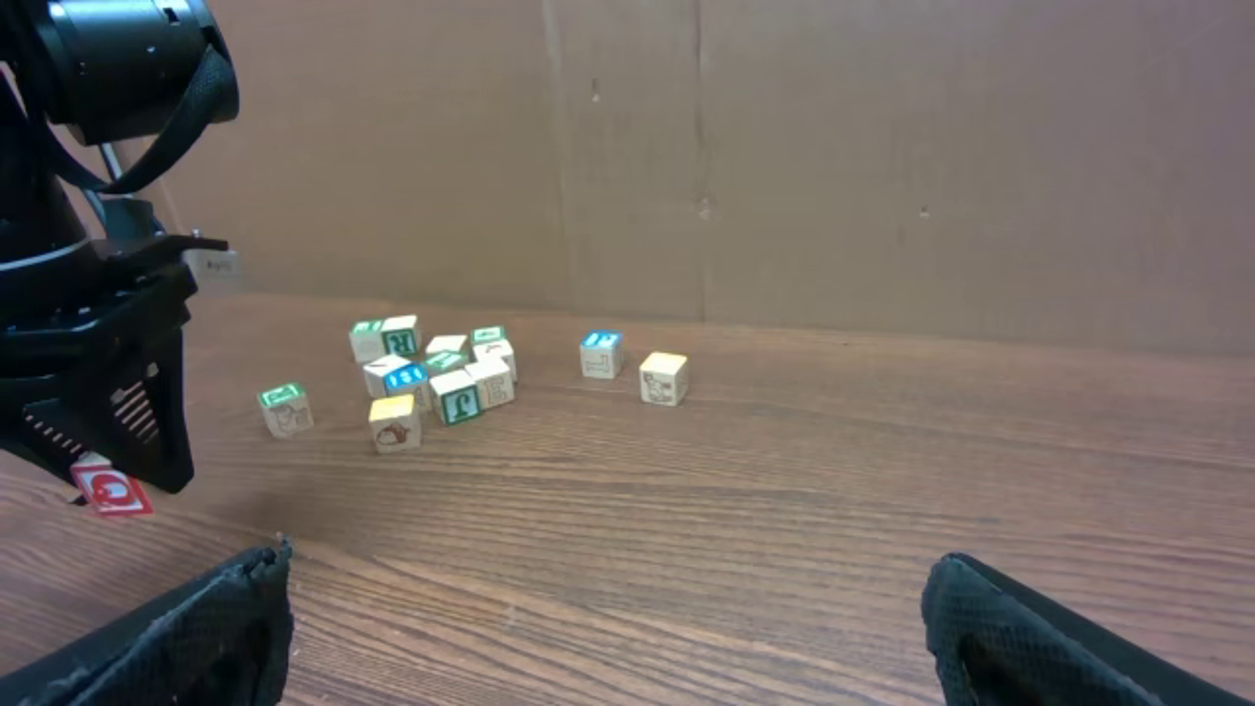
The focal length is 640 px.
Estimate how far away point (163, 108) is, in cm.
25.1
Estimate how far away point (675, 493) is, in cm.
40.4
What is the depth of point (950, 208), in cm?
52.9
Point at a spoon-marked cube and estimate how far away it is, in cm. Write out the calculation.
Pixel: (395, 410)
Edge pixels: (390, 399), (400, 449)
Size in the image = √((400 − 390)² + (449 − 399)²) = 51 px
Actual size ≈ 3.8 cm
Depth = focal length × actual size ÷ size in the image = 640 × 3.8 ÷ 51 = 47.7 cm
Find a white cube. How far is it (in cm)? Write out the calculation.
Pixel: (663, 369)
Edge pixels: (663, 353), (663, 404)
Size in the image = 404 − 353 = 51 px
Actual size ≈ 4.0 cm
Depth = focal length × actual size ÷ size in the image = 640 × 4.0 ÷ 51 = 50.2 cm
